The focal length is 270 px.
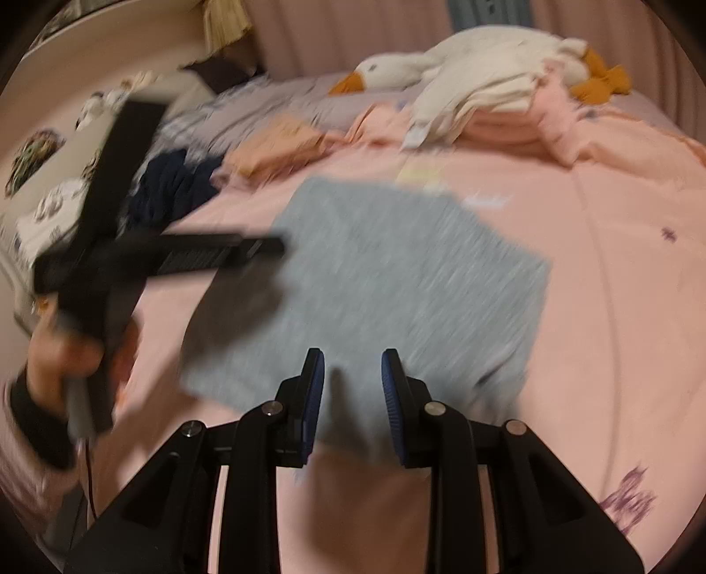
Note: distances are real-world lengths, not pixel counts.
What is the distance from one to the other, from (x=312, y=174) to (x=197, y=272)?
357 millimetres

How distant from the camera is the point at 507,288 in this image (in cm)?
14.9

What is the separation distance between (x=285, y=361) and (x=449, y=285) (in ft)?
0.364

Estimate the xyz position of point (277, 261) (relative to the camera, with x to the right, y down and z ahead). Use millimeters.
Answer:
(-59, -22, 204)

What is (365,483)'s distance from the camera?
12.2 cm

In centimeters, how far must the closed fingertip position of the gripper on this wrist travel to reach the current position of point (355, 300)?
5.5

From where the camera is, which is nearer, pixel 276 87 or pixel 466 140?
pixel 466 140

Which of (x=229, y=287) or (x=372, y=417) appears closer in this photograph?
(x=372, y=417)

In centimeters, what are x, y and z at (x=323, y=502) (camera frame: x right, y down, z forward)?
(-1.7, 12.0, 11.8)

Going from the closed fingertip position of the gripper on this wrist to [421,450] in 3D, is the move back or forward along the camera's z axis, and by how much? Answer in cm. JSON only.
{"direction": "back", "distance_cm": 6.6}

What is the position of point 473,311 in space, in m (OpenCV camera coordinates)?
(0.070, 0.013, 0.148)

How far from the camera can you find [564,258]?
0.185 m

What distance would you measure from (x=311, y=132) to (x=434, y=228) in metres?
0.367

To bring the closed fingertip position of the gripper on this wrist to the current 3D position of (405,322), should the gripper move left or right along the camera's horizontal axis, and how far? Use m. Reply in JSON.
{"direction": "right", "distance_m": 0.029}

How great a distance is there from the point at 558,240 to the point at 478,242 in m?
0.110

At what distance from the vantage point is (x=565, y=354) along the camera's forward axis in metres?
0.135

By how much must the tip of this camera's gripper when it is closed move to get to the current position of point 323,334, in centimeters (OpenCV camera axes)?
(-2.0, -0.9, 3.6)

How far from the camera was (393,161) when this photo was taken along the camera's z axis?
37.6 centimetres

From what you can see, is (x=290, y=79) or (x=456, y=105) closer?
(x=456, y=105)

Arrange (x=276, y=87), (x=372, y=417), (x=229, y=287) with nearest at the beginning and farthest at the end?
1. (x=372, y=417)
2. (x=229, y=287)
3. (x=276, y=87)

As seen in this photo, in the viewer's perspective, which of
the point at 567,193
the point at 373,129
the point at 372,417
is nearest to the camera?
the point at 372,417

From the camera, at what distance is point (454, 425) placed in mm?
66

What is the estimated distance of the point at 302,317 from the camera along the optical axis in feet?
0.572

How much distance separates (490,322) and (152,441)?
0.282 metres

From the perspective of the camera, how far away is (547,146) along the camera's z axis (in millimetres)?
268

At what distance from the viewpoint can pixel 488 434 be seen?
66mm

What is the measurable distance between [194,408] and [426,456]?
196 mm
